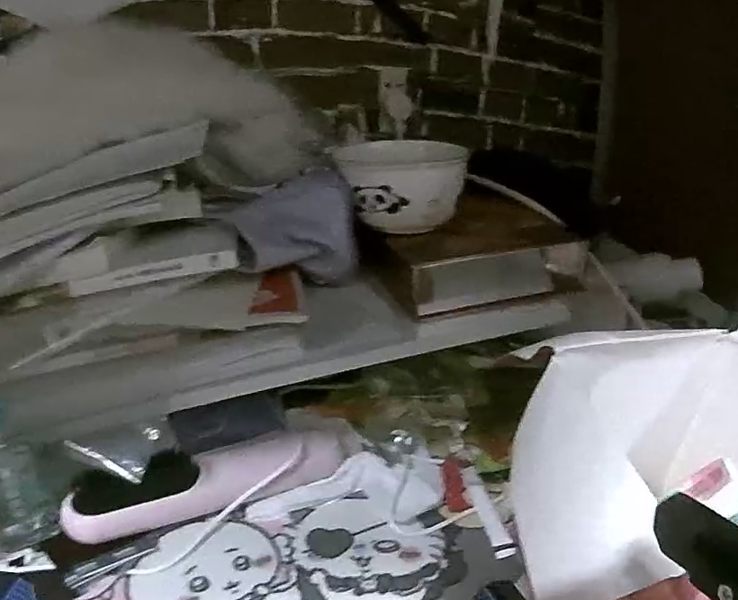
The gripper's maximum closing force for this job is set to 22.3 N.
Distance of the panda bowl at (400, 184) from camera < 30cm?

No

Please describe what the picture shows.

The picture shows a cluttered desk with a raised shelf holding stacked papers and books and a white container with a panda design, above a surface with cartoon characters, a pink case and assorted small items, all in front of a brick-patterned wall.

What depth does the camera see the spot at pixel (331, 554) at, in cm? Digits only.

32.0

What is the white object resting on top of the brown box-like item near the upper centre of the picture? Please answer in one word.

Bowl

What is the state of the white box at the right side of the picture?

Open

Which is further off, the point at (4, 472) or the spot at pixel (125, 30)?

spot at pixel (125, 30)

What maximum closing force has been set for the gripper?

The maximum closing force is set to 22.3 N.

Ranking the point at (157, 490) and the spot at pixel (96, 286) by distance from the camera, which comes out farther?

spot at pixel (96, 286)

